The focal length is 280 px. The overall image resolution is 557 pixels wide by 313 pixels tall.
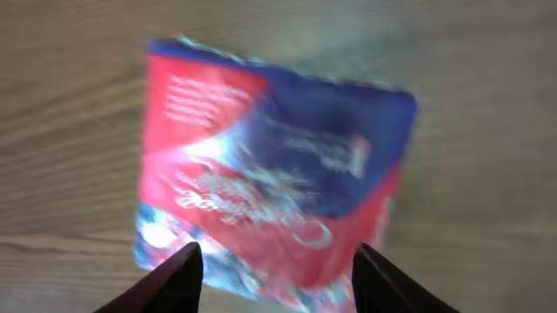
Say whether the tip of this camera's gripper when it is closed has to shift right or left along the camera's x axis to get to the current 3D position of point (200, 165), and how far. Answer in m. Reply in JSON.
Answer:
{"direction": "left", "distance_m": 0.034}

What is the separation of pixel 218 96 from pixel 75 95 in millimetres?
141

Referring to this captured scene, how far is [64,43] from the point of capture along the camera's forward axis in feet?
0.645

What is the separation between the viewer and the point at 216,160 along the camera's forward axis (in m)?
0.128

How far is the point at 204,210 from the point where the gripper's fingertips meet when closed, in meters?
0.048

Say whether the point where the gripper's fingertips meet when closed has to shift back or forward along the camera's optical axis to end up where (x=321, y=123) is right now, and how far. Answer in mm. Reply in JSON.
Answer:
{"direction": "forward", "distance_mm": 27}

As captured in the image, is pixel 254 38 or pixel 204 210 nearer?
pixel 204 210

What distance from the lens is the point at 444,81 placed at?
6.57 inches

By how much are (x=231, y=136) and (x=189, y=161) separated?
0.92 inches

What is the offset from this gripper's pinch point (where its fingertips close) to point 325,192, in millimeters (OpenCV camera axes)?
(23, -18, 32)

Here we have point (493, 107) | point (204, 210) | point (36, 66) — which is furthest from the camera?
point (36, 66)

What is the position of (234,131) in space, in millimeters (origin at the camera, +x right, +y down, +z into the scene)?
(-18, -11, 126)

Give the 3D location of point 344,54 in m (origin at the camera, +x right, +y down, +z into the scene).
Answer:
(0.042, -0.062, 0.172)

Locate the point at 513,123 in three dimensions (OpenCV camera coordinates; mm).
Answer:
(140, -19, 165)

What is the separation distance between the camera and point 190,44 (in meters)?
0.184

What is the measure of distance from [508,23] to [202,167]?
0.185m

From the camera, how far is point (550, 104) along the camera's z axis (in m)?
0.161

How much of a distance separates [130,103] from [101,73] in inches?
1.16

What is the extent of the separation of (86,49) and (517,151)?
11.29 inches

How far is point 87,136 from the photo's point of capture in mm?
206

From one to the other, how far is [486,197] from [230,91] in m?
0.168

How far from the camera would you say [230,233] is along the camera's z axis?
12.7 centimetres

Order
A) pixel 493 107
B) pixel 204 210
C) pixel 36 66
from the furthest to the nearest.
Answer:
pixel 36 66 → pixel 493 107 → pixel 204 210

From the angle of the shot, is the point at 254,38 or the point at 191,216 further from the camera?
the point at 254,38

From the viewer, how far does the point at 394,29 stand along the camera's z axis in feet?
0.544

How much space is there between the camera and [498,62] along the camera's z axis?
0.161 m

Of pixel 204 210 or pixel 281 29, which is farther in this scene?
pixel 281 29
